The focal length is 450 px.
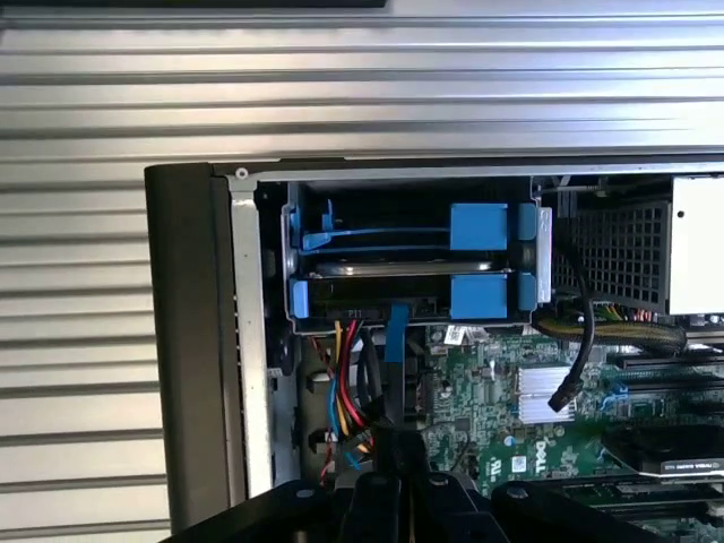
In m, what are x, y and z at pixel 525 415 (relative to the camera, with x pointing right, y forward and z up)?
(0.129, 0.347, -0.109)

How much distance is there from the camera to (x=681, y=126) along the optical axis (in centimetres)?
36.8

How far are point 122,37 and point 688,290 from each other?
1.335 ft

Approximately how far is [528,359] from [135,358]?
0.318m

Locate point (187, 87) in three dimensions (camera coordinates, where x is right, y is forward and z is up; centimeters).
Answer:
(-13.6, 34.5, 14.8)

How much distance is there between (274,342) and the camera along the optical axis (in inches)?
7.95

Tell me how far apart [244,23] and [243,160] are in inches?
4.11

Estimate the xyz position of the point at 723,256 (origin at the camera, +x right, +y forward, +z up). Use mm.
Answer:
(165, 201, 9)

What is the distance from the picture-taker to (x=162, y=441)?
14.50 inches

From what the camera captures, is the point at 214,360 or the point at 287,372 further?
the point at 287,372

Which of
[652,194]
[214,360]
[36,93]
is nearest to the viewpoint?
[214,360]

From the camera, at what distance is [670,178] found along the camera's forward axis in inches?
7.83

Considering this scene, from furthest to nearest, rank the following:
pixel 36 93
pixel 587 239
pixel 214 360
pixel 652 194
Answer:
pixel 36 93, pixel 587 239, pixel 652 194, pixel 214 360

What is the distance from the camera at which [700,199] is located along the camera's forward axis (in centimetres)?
19.8

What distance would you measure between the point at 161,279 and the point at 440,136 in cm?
25.5

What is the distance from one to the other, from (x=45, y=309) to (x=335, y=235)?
0.921 feet

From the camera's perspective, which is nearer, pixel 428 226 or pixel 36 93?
pixel 428 226

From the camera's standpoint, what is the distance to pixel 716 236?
0.200 metres

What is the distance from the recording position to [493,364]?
13.85 inches

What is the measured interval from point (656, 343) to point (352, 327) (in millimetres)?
201

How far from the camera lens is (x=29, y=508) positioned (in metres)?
0.365

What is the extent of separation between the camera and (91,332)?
1.175 feet

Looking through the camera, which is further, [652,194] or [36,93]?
[36,93]
